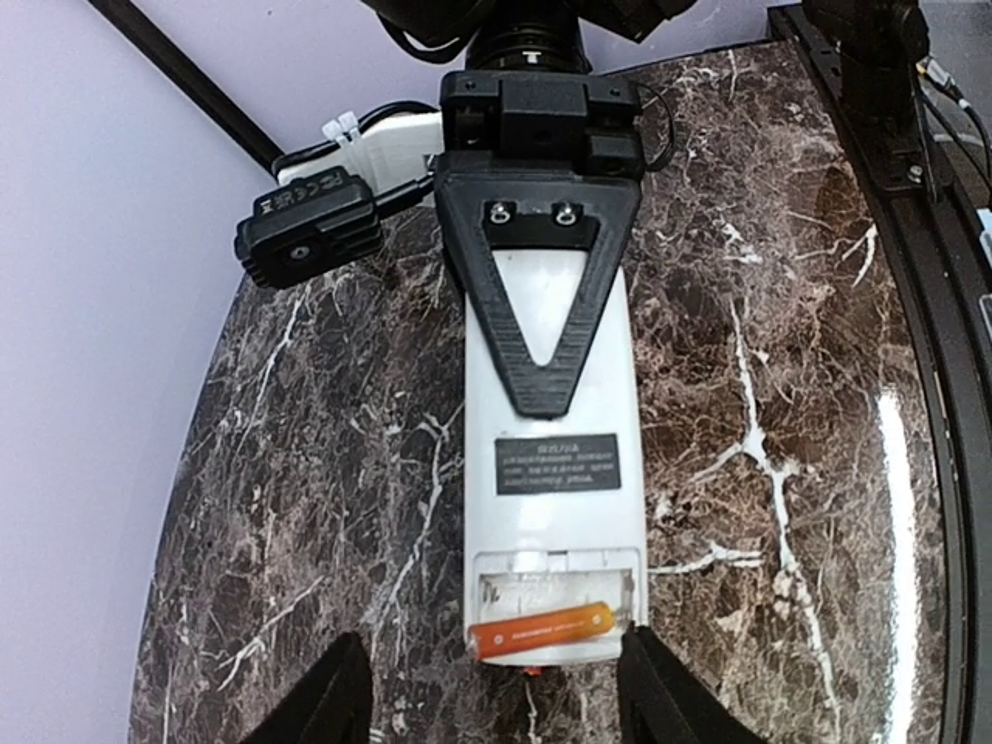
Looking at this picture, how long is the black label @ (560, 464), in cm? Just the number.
3.6
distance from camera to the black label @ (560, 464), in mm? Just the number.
151
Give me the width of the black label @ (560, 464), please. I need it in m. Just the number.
0.016
